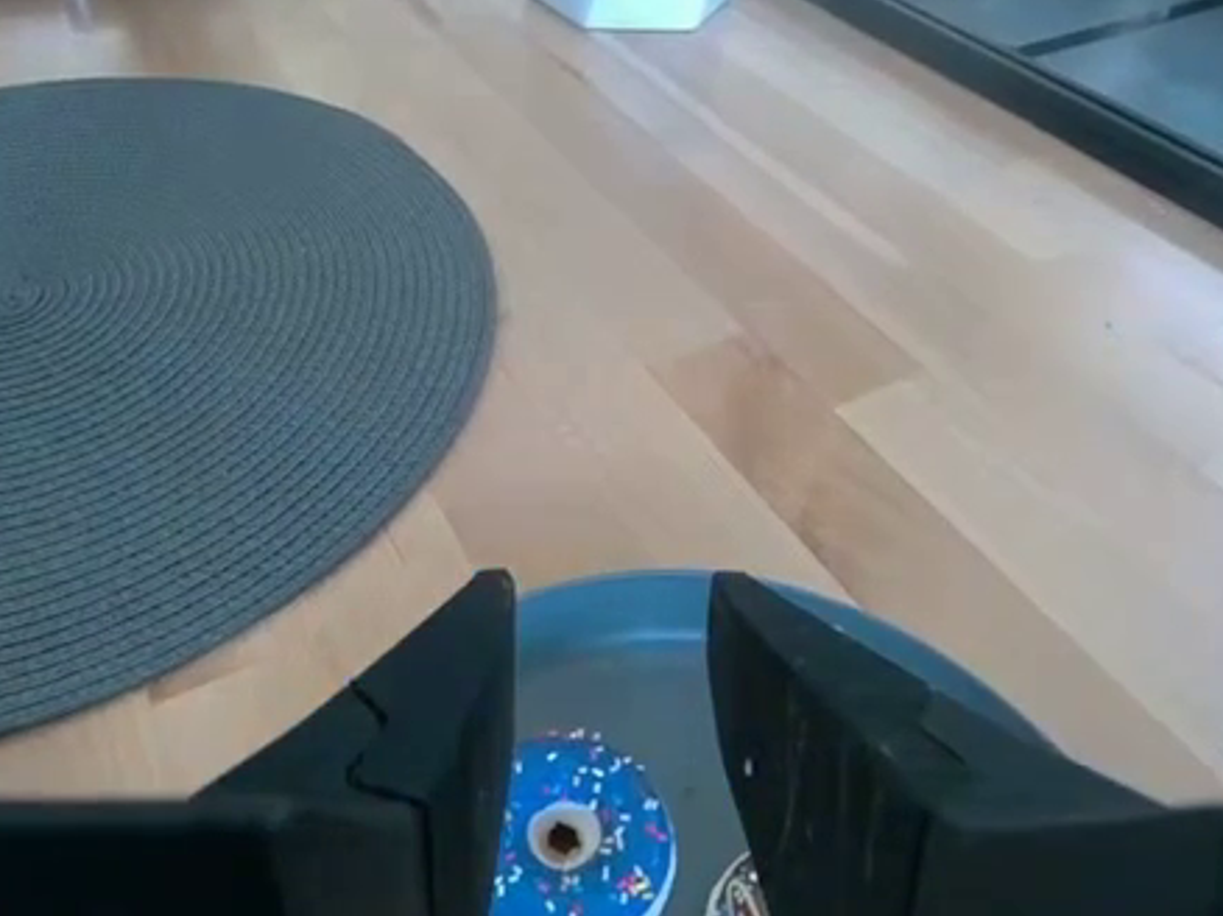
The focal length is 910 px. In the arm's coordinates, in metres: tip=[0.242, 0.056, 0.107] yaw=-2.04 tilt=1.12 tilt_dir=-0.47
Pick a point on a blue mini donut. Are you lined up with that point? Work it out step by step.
Blue mini donut: at (568, 853)
Spot straight below the gripper: (603, 906)
Error right in the picture: about -0.007 m
Error up in the picture: about 0.011 m
Picture right, in the arm's axes = (cos(yaw), sin(yaw)) = (cos(-2.04), sin(-2.04)) = (-0.452, -0.892)
Picture up, in the arm's axes = (-sin(yaw), cos(yaw)) = (0.892, -0.452)
Move = error right * picture right + error up * picture up = -0.007 * (-0.452, -0.892) + 0.011 * (0.892, -0.452) = (0.013, 0.001) m
New position = tip + move = (0.242, 0.056) + (0.013, 0.001) = (0.255, 0.057) m
Length of the move = sqrt(0.013^2 + 0.001^2) = 0.013 m
Lined up (within 0.02 m)? 0.013 < 0.02, so yes
